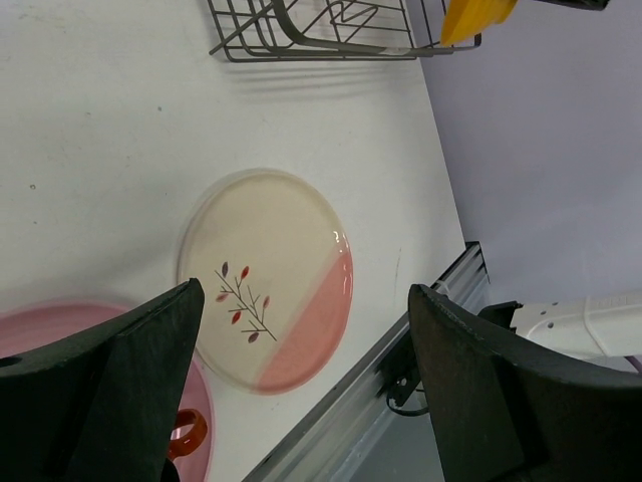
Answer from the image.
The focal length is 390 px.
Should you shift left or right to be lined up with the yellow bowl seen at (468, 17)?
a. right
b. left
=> a. right
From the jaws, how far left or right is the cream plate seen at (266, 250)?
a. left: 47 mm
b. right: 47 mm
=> a. left: 47 mm
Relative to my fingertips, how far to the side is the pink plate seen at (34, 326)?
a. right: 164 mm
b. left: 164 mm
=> b. left: 164 mm
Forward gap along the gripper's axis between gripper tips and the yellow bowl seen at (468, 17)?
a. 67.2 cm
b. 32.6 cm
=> b. 32.6 cm
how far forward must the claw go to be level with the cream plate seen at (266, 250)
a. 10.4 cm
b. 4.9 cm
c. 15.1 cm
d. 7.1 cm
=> c. 15.1 cm
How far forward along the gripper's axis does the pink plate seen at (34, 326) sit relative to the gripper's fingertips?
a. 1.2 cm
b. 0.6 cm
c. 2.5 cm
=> c. 2.5 cm
